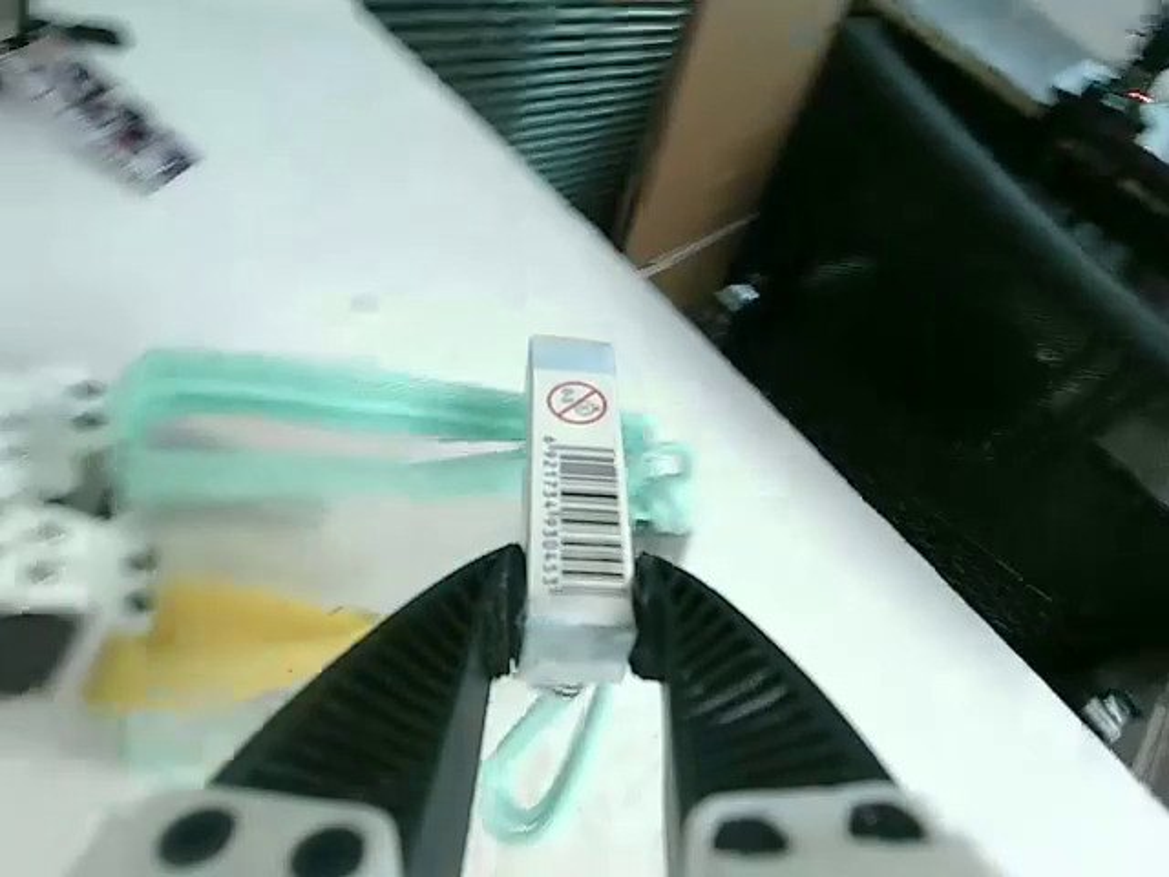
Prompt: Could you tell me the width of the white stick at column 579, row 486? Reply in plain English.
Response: The estimated width of the white stick at column 579, row 486 is 1.8 cm.

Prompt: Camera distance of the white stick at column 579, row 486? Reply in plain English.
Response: The white stick at column 579, row 486 lies at roughly 14.9 cm from the camera.

